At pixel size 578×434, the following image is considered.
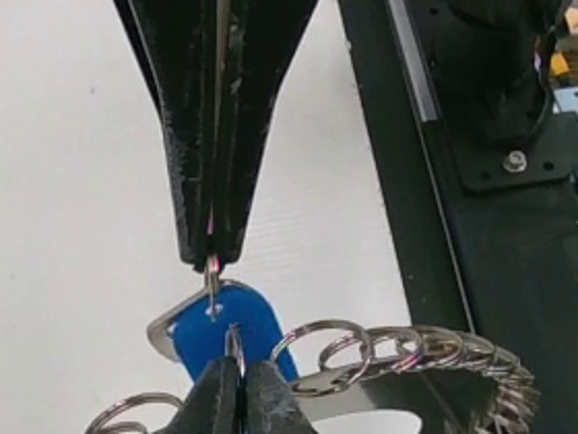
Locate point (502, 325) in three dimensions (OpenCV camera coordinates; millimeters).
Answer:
(122, 63, 467)

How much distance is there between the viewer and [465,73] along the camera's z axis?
526 mm

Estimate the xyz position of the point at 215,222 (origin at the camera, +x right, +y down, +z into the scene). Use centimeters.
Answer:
(-1.4, 0.1, 15.4)

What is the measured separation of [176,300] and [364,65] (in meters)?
0.218

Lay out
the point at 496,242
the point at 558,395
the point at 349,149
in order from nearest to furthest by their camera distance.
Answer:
the point at 558,395
the point at 496,242
the point at 349,149

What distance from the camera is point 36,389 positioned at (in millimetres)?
454

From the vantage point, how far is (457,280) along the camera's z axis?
0.491 m

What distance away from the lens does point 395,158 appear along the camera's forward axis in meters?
0.538

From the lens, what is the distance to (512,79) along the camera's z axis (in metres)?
0.521

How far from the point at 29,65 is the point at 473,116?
31.2 centimetres

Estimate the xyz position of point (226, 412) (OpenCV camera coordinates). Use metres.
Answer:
(-0.009, 0.028, 0.114)

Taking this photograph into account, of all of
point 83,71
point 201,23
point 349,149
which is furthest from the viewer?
point 83,71

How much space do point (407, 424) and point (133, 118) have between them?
27.4cm

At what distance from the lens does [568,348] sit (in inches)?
18.01

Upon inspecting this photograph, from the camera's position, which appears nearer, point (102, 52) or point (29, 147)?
point (29, 147)

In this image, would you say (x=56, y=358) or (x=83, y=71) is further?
(x=83, y=71)

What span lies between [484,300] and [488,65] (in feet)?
0.482

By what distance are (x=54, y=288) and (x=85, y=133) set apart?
11.8 cm

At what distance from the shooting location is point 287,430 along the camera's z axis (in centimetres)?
10.5

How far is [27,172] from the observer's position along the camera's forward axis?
53.5 cm

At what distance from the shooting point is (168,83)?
0.134 m

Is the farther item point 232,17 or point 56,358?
point 56,358

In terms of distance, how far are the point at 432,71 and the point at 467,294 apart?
0.158m
